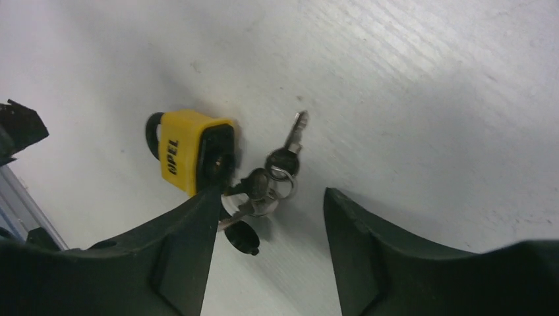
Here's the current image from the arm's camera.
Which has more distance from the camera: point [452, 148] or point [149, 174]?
point [149, 174]

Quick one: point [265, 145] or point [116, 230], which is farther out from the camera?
point [116, 230]

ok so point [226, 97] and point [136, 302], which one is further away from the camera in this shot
point [226, 97]

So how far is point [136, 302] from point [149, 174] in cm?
16.3

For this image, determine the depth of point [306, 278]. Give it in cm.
16.7

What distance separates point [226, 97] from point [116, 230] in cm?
16.4

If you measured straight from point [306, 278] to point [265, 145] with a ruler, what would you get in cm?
8.1

